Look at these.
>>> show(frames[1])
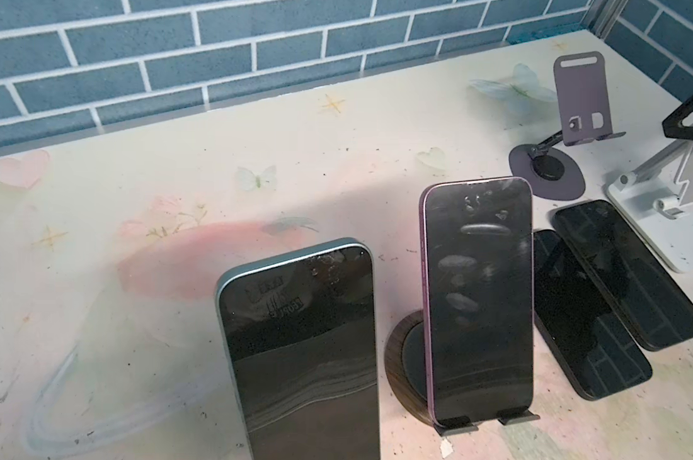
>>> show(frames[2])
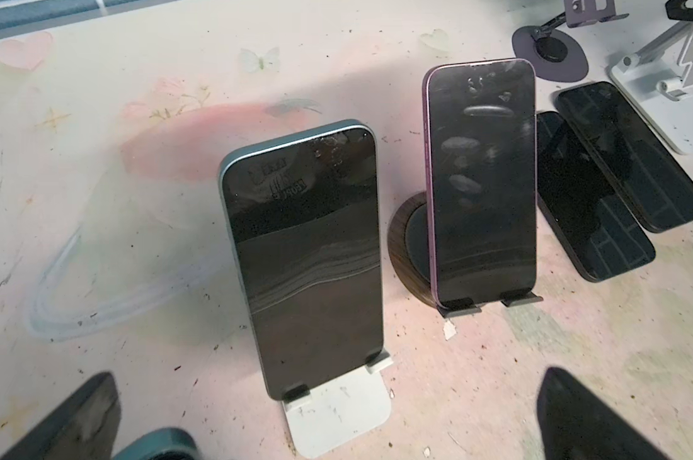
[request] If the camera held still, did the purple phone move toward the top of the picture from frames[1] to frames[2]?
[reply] yes
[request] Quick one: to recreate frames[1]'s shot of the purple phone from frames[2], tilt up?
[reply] yes
